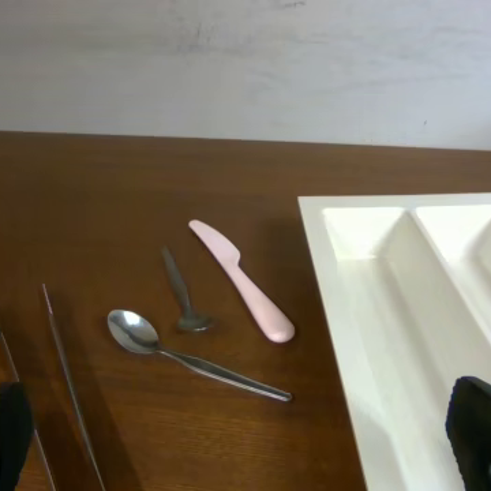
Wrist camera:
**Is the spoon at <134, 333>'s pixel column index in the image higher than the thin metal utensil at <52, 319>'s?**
yes

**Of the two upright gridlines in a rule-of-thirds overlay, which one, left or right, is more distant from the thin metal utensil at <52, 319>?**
right

